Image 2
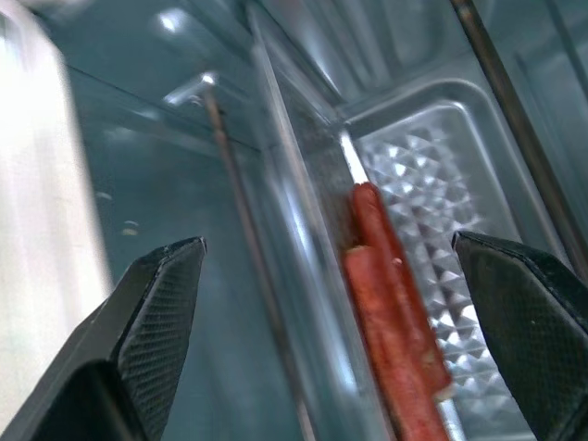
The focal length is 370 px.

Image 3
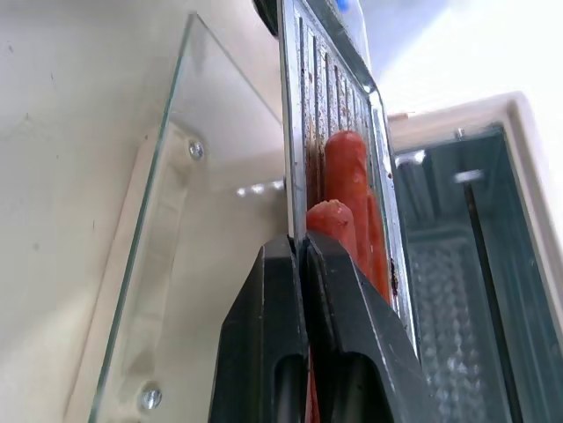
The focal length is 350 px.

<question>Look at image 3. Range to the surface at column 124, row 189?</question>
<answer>7.3 inches</answer>
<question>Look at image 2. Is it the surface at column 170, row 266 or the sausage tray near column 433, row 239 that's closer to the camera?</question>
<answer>the surface at column 170, row 266</answer>
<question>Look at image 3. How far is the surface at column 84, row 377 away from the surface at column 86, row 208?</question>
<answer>3.0 inches</answer>
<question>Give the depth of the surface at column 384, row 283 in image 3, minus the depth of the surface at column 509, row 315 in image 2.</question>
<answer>3.1 inches</answer>
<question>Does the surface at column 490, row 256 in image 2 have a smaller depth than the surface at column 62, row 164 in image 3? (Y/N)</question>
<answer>Y</answer>
